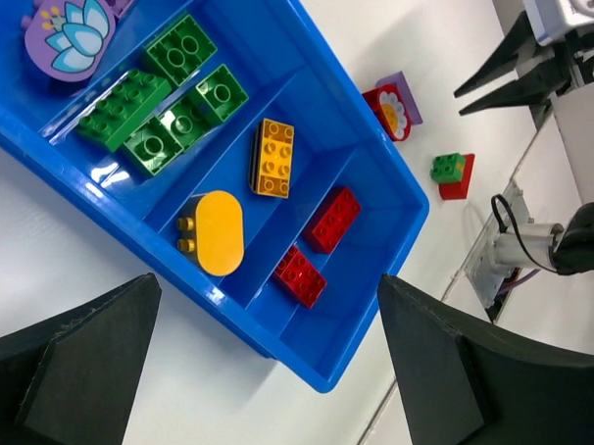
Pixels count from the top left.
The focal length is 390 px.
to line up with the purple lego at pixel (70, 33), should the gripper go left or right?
left

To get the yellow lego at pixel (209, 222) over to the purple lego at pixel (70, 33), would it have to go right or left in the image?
left

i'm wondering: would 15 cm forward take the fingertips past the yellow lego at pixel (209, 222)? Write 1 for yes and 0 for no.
1

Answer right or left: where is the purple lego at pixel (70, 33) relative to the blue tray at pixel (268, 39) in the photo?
left

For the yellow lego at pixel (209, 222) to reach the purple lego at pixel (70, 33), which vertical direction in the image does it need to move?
up

